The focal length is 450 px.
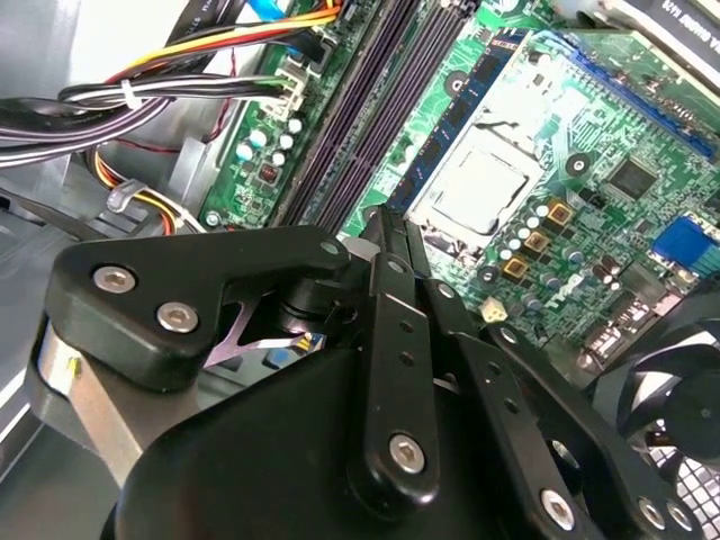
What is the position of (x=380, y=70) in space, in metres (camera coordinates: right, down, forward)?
(0.010, -0.088, 0.198)

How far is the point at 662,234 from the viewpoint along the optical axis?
24.1cm

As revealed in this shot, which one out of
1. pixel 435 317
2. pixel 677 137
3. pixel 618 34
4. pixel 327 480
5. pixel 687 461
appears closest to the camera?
pixel 327 480

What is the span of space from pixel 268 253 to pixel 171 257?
2.2 cm

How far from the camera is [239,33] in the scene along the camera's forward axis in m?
0.149

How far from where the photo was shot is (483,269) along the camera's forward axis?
0.252 metres

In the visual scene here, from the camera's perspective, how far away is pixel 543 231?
0.785 ft

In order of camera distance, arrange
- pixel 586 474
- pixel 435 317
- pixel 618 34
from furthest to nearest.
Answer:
pixel 618 34 → pixel 435 317 → pixel 586 474

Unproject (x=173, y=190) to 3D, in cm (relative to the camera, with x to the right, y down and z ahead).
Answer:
(-9.8, -4.0, 23.4)

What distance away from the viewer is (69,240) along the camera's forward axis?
0.582ft

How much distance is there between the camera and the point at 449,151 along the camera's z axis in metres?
0.217

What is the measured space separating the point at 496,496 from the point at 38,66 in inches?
10.51

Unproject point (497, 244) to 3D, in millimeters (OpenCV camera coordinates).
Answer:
(76, -12, 244)

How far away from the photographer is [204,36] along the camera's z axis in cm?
14.8

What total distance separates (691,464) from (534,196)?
0.136 metres

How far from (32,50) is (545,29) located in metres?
0.239

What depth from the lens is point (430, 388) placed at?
78 millimetres

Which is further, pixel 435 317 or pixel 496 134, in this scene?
pixel 496 134

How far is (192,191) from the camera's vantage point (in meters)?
0.236

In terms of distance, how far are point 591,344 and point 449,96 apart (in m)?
0.176

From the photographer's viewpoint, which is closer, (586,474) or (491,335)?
(586,474)

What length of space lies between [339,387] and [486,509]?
0.099 feet

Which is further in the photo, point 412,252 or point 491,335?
point 412,252
